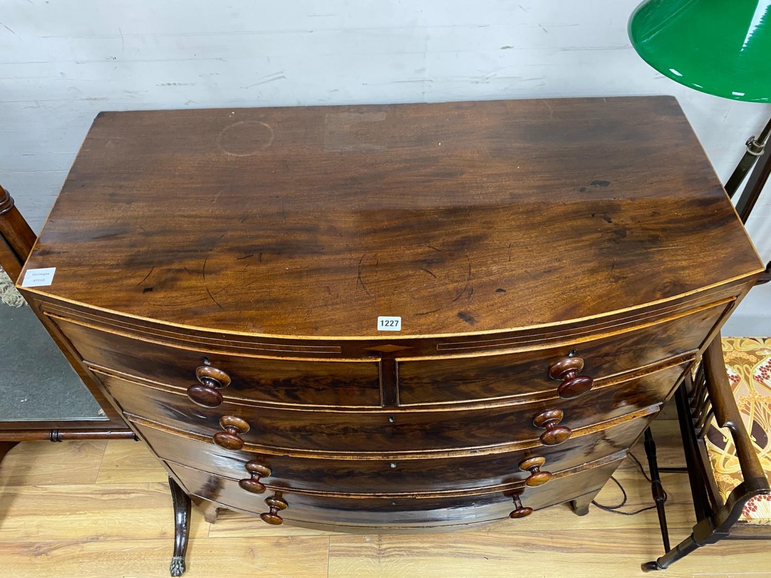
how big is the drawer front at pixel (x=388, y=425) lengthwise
0.93 metres

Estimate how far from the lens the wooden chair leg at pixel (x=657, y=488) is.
1.87 metres

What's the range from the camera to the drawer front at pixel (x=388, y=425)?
1.32 metres

